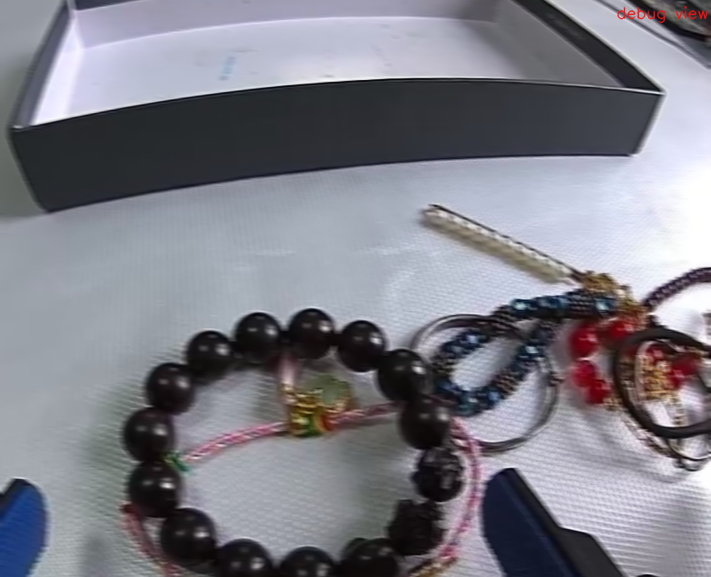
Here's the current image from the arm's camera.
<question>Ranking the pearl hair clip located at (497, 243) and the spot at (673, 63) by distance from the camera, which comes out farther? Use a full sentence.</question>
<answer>Measured from the camera, the farther of the pearl hair clip located at (497, 243) and the spot at (673, 63) is the spot at (673, 63).</answer>
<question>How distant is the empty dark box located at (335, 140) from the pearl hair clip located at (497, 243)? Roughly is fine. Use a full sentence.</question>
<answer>As the crow flies, the pearl hair clip located at (497, 243) to the empty dark box located at (335, 140) is 7 centimetres.</answer>
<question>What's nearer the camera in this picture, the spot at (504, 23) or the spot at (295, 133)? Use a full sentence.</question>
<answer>Between the spot at (504, 23) and the spot at (295, 133), the one more in the foreground is the spot at (295, 133).</answer>
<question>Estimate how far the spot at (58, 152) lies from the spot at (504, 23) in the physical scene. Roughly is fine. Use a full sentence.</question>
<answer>Measured in 3D, the distance from the spot at (504, 23) to the spot at (58, 152) is 32 centimetres.</answer>
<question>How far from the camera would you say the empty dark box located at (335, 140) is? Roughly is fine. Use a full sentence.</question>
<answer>In camera coordinates, the empty dark box located at (335, 140) has a depth of 21 centimetres.</answer>
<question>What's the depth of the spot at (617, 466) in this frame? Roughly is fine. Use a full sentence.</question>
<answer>The spot at (617, 466) has a depth from the camera of 14 centimetres.</answer>
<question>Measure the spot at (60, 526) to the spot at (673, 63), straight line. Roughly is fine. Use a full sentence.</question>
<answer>The distance separating the spot at (60, 526) and the spot at (673, 63) is roughly 53 centimetres.</answer>
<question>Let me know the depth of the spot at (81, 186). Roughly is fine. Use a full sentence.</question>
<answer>The distance between the lens and the spot at (81, 186) is 18 centimetres.</answer>
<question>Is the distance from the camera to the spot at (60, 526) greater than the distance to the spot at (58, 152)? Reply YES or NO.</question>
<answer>NO.</answer>
